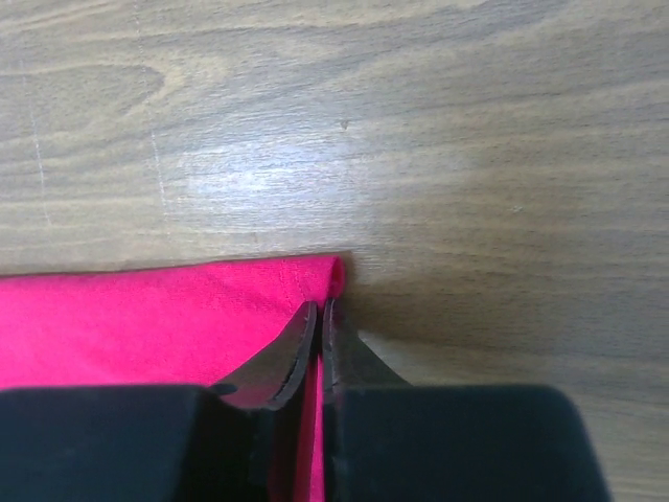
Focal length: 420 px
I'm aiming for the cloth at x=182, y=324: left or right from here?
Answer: From what I can see, left.
